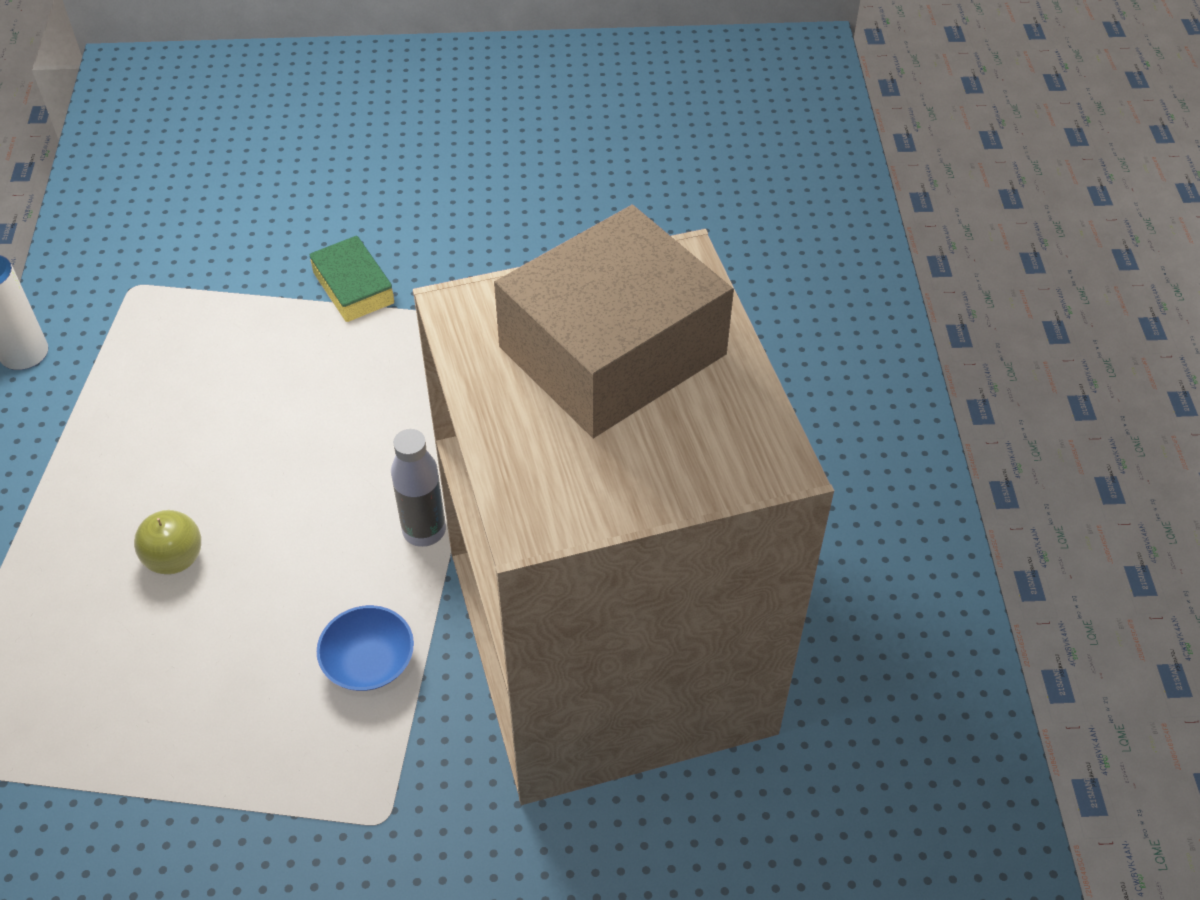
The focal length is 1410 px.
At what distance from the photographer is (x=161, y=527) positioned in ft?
4.471

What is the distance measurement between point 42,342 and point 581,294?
0.814 meters

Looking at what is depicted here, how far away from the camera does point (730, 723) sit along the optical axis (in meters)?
1.247

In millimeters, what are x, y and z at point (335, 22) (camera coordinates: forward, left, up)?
(1920, 360, 582)

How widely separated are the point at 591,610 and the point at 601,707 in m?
0.155

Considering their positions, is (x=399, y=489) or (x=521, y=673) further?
(x=399, y=489)

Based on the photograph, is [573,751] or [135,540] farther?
[135,540]

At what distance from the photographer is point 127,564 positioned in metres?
1.406

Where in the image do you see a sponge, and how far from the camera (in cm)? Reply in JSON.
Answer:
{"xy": [352, 278], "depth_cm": 160.7}

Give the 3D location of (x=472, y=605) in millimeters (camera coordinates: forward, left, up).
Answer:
(1373, 124, -151)

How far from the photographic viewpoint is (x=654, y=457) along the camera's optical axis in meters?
1.015

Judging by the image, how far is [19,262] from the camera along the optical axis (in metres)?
2.623

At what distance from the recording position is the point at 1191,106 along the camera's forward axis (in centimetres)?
291.0

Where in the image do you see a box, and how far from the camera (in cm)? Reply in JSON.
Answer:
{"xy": [613, 319], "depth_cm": 99.8}

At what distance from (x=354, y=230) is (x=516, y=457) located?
30.56 inches

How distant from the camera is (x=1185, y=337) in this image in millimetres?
2516

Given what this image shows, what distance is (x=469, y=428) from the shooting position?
3.381 feet

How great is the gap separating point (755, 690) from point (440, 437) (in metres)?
0.354

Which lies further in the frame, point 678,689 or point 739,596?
point 678,689
